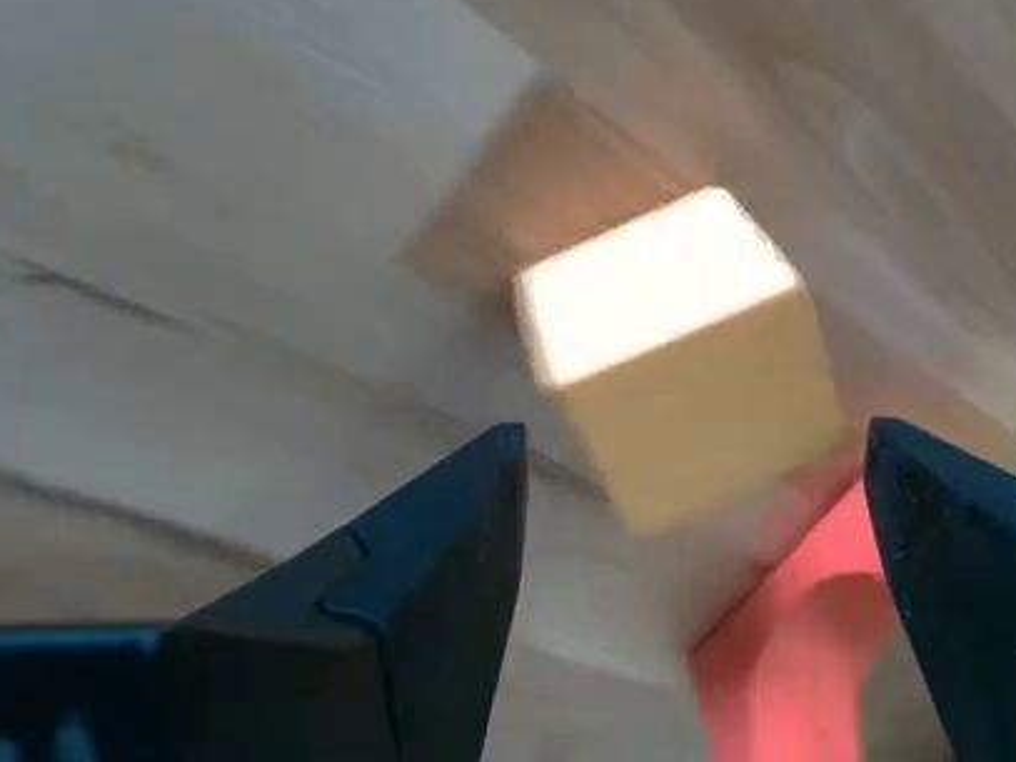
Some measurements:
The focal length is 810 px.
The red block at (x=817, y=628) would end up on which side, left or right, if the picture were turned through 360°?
right
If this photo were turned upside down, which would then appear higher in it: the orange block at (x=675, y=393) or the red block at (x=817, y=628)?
the red block
